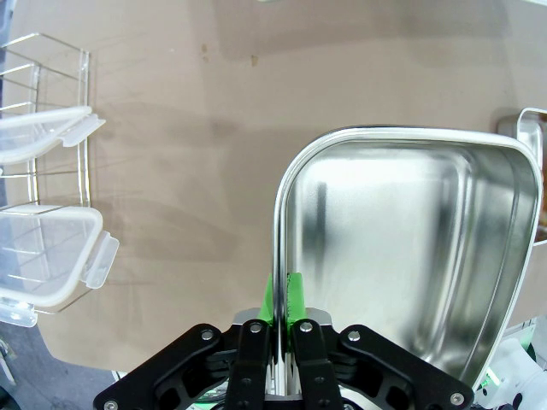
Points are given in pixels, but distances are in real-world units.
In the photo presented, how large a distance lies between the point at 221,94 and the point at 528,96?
1.463 feet

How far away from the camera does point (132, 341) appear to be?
1.222 ft

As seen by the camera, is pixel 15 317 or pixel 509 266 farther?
pixel 15 317

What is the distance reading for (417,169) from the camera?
7.64 inches

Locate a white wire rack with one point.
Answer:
(86, 171)

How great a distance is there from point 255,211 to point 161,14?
0.857ft

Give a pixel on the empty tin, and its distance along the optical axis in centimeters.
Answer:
(402, 257), 21.1 centimeters

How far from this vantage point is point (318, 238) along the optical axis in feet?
0.67

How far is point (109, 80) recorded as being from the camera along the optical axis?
0.31 meters

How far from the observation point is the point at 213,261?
35.5 centimetres

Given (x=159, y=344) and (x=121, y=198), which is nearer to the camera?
(x=121, y=198)

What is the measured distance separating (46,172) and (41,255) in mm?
119

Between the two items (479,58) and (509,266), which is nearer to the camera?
(509,266)

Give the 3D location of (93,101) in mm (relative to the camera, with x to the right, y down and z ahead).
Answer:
(-217, -128, 315)

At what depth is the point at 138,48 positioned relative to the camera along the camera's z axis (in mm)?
306

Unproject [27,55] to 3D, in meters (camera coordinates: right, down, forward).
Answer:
(-0.344, -0.213, 0.294)

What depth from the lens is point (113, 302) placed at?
361 mm

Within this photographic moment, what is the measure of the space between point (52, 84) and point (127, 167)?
16.6cm

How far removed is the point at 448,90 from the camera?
32.7 cm
